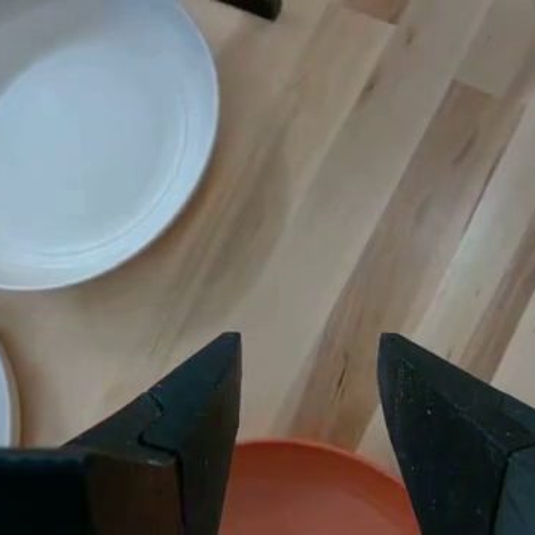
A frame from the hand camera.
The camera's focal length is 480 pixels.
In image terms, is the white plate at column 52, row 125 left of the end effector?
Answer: Yes.
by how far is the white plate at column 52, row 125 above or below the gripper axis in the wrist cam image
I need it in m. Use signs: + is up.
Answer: +0.039
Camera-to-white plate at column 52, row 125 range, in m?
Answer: 0.301
